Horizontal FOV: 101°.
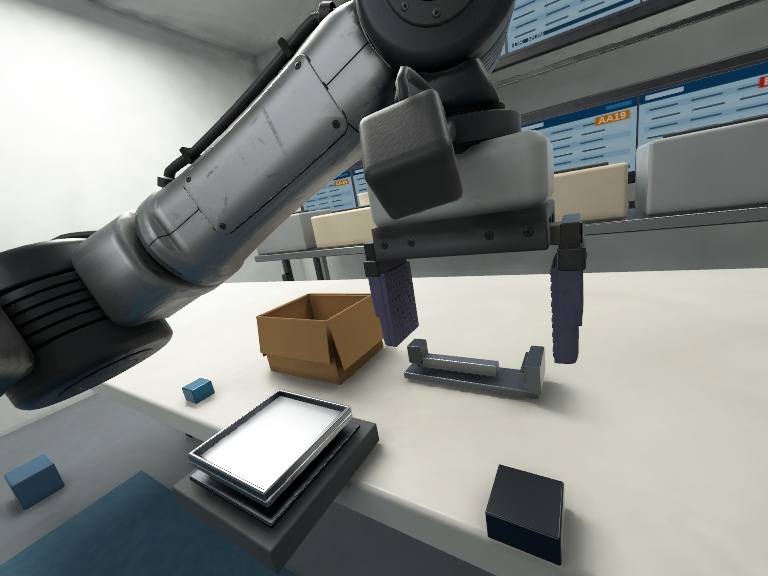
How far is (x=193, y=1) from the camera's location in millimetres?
2851

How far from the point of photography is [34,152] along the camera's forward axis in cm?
237.1

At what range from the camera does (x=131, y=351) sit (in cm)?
23.0

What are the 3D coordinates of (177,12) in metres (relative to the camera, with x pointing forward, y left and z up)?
(2.954, 1.925, 2.568)

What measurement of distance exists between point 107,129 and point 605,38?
4070 millimetres

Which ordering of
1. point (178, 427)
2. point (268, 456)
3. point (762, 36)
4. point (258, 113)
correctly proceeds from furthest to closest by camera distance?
point (762, 36), point (178, 427), point (268, 456), point (258, 113)

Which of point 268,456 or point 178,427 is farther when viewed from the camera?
point 178,427

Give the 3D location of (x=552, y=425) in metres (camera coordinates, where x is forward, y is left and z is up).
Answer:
(0.412, -0.219, -0.179)

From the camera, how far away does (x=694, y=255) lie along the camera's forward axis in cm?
244.4

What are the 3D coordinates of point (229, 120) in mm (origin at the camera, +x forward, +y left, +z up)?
(190, 93, 101)

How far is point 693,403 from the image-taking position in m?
0.408

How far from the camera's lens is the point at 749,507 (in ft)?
0.921

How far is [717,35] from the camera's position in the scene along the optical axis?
207.0cm

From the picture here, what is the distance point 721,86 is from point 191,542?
3.322m

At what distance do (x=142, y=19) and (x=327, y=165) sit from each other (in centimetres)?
431.4

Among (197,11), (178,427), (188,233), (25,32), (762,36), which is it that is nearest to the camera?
(188,233)

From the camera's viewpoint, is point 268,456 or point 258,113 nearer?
point 258,113

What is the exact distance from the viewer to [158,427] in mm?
2013

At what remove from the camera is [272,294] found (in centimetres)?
148.0

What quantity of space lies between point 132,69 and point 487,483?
4.142m

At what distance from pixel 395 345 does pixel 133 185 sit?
143.94 inches

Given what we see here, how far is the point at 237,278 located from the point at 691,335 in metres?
3.929

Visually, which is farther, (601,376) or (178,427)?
(178,427)
